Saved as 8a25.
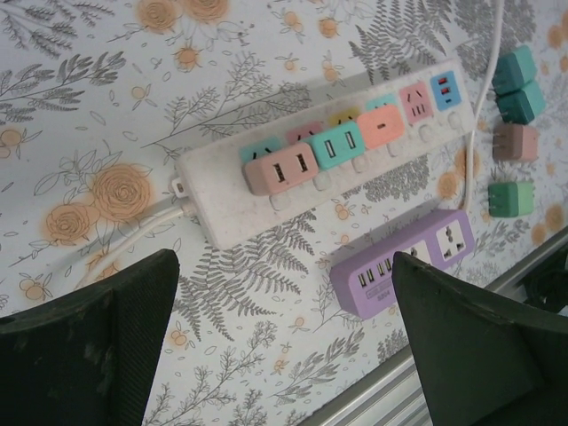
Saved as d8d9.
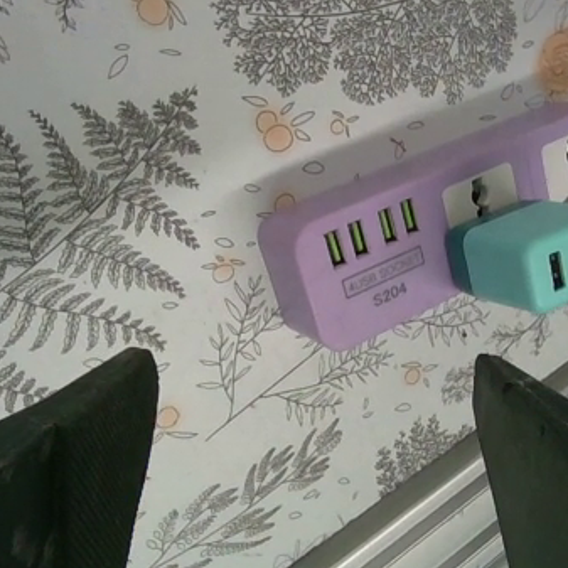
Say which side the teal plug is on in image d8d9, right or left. right
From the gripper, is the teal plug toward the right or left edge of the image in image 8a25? right
